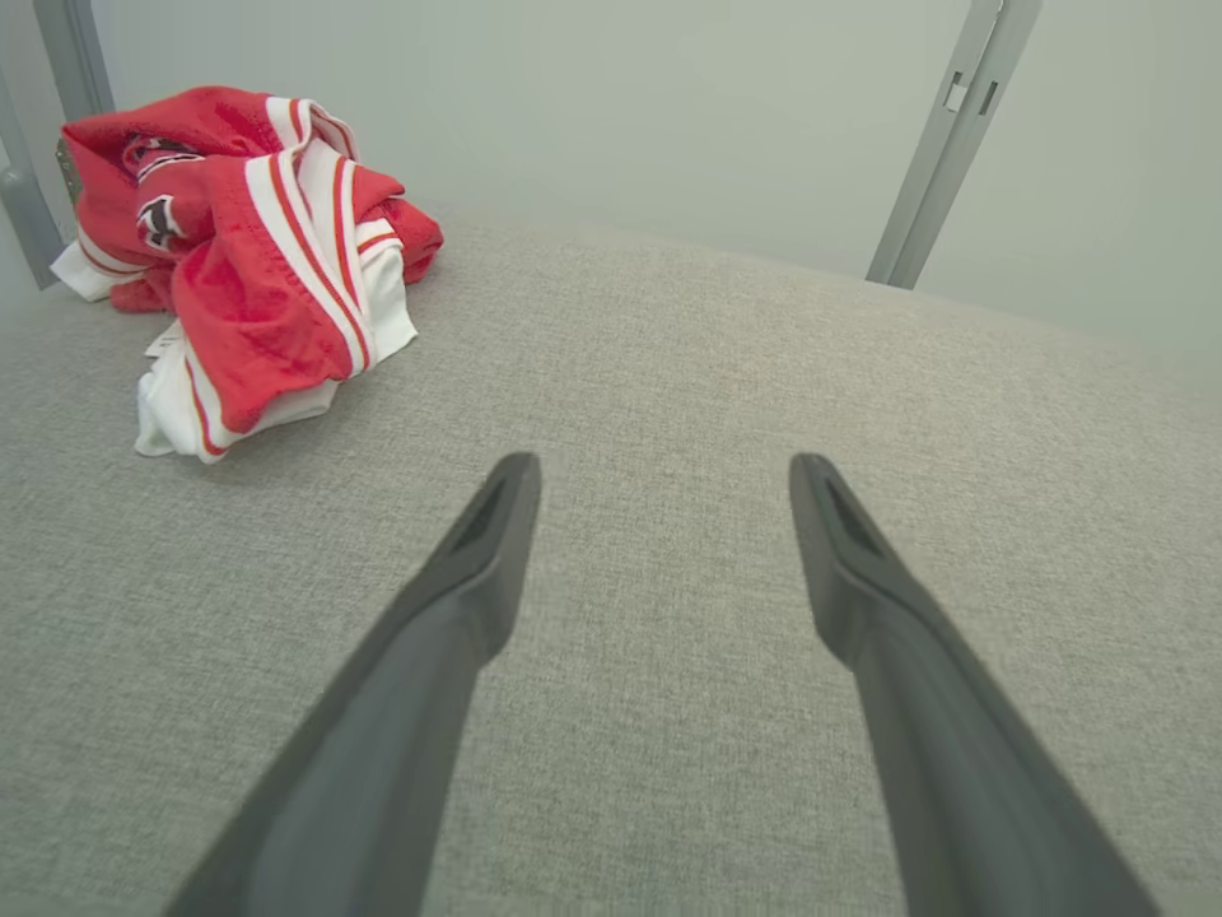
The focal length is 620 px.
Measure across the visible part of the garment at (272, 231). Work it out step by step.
Real span ≈ 13.2 cm
Edge pixels: (116, 306), (388, 177)
Apparent span = √((388 − 116)² + (306 − 177)²) = 301 px
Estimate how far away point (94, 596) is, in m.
0.169
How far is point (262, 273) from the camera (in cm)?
20.5
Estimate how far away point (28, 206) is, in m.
0.581
